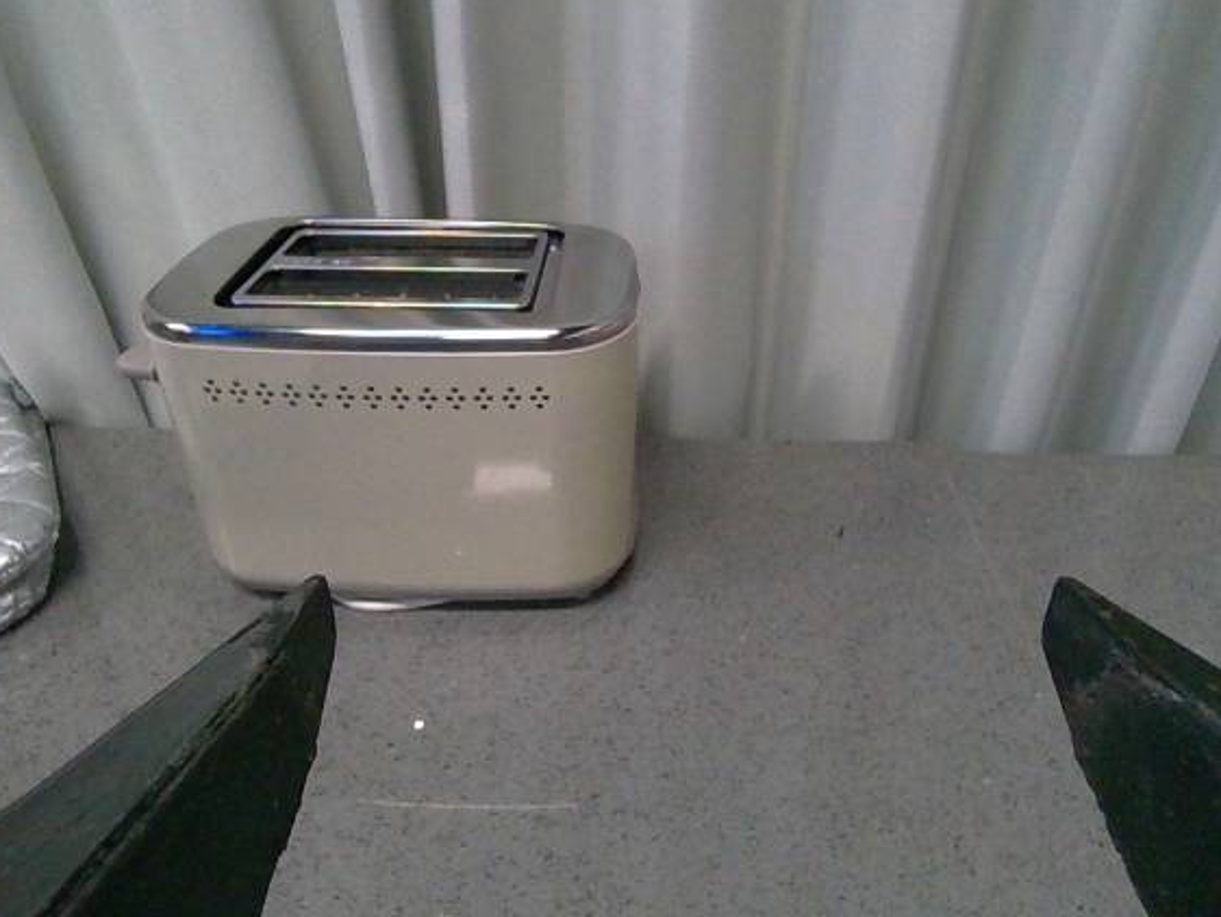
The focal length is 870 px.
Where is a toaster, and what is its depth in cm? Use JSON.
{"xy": [405, 396], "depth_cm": 41.9}
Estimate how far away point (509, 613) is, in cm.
49.5
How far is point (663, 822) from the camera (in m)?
0.382
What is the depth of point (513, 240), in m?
0.499
